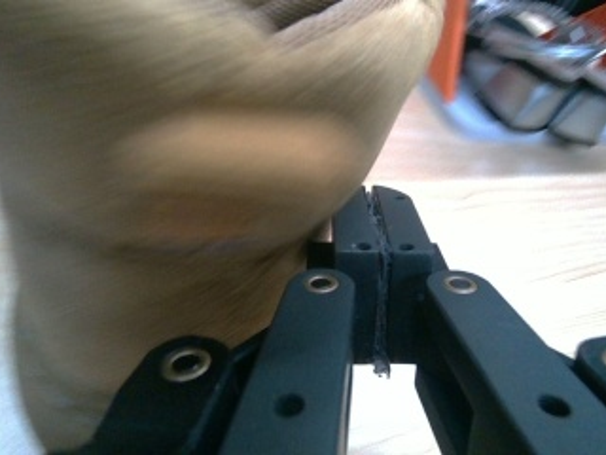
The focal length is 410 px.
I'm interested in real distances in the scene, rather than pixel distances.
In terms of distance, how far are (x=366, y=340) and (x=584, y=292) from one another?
227mm

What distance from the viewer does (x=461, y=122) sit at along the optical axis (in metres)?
0.310

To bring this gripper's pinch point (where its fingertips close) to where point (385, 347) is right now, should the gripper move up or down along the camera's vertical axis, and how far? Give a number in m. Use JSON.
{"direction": "down", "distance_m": 0.025}

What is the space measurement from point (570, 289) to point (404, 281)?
0.218 m

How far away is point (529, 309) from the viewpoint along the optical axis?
22.3cm

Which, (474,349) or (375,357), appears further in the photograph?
(375,357)

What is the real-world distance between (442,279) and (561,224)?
26.2cm

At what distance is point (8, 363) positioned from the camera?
148 millimetres

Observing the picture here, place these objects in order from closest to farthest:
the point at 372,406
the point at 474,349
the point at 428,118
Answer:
the point at 474,349 → the point at 372,406 → the point at 428,118

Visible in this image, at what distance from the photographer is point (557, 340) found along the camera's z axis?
21.5 centimetres

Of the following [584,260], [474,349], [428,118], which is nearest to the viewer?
[474,349]

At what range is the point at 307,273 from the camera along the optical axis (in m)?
0.081

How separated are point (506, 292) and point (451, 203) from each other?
6.7 centimetres

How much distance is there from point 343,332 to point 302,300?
12 millimetres

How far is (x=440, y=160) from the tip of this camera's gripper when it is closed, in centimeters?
20.1

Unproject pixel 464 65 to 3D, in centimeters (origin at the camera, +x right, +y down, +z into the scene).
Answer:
(14.5, -14.5, 35.4)

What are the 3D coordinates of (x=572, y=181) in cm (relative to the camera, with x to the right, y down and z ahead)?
(22.6, -3.9, 32.3)

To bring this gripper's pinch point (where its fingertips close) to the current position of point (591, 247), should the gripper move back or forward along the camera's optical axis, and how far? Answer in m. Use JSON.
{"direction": "forward", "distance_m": 0.165}

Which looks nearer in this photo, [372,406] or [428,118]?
[372,406]

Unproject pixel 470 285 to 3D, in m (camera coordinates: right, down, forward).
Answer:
(0.032, 0.011, 0.075)

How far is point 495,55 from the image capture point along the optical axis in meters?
0.317

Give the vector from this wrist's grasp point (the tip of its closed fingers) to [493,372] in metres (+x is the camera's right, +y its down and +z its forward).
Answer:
(0.006, 0.018, -0.057)

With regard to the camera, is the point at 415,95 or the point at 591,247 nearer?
the point at 591,247

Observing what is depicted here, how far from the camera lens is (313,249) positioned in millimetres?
96

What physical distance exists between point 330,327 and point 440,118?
297 millimetres

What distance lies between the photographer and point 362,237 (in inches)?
3.56

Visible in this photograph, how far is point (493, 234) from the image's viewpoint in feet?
0.837
